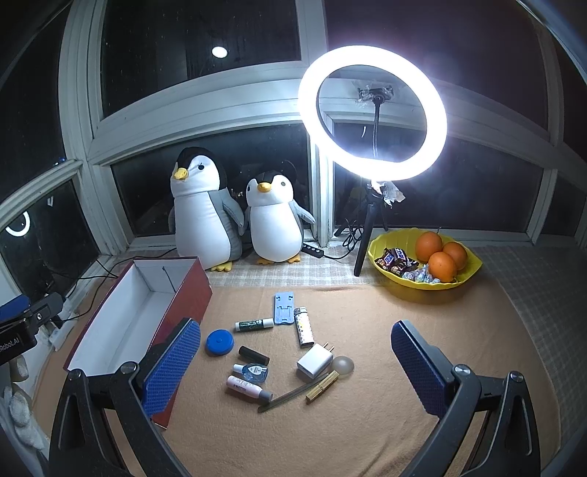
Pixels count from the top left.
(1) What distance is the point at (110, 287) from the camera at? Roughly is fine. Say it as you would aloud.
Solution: fifty centimetres
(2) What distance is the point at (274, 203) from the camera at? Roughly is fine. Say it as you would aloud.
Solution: forty-eight centimetres
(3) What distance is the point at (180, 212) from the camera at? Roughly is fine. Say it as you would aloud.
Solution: forty-eight centimetres
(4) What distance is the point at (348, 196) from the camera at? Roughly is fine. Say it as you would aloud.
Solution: fifty-five centimetres
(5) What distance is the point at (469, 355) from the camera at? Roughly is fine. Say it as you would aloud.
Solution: twenty-nine centimetres
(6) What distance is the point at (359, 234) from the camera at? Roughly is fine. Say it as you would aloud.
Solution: fifty-two centimetres
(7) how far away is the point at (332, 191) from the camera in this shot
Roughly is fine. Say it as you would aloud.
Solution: fifty-three centimetres
